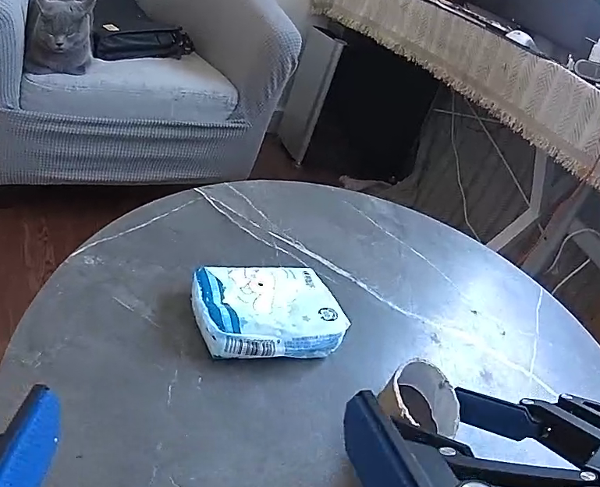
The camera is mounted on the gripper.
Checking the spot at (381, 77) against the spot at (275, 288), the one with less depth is the spot at (275, 288).
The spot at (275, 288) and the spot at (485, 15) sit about 164.6 cm from each other.
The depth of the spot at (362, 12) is 141.9 cm.
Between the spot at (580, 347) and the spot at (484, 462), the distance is 29.3 cm.
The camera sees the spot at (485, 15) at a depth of 149.2 cm.
